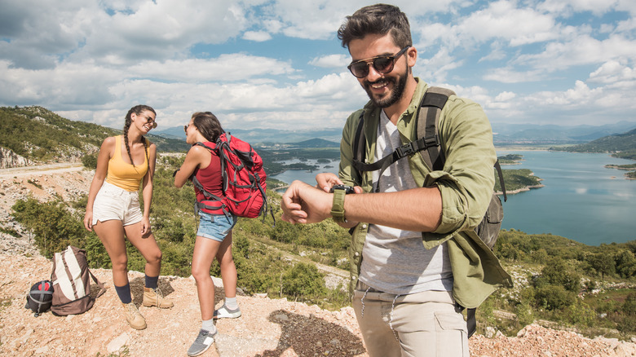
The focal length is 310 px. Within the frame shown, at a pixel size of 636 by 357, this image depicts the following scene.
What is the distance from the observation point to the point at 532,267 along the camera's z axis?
35406mm

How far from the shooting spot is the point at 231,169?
3354 millimetres

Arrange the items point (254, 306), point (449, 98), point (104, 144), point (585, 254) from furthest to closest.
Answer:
point (585, 254) > point (254, 306) > point (104, 144) > point (449, 98)

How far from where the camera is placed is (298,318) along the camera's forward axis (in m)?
4.30

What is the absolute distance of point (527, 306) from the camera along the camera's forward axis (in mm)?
17047

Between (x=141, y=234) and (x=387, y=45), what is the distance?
359 cm

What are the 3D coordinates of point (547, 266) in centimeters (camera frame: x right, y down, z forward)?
(2379, 909, 3219)

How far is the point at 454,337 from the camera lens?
4.66 ft

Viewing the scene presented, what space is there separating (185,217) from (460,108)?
33.4 m

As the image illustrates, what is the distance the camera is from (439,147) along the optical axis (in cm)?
133

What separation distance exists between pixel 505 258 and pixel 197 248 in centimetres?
4665

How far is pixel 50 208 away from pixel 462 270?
16820 millimetres

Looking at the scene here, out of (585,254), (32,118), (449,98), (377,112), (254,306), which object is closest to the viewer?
(449,98)

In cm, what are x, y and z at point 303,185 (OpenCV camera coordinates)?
(-5, 3, 119)

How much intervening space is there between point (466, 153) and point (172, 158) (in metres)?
56.0

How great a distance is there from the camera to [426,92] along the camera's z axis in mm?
1445

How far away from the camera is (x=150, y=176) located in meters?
3.88

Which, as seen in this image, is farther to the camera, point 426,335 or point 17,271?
point 17,271

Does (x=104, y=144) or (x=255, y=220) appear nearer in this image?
(x=104, y=144)

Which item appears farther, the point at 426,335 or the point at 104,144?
the point at 104,144

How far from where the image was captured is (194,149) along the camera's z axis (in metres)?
3.21

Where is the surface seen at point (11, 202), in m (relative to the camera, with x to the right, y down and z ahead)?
(-14.57, 1.15, 14.78)

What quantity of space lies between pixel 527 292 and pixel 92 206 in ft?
100
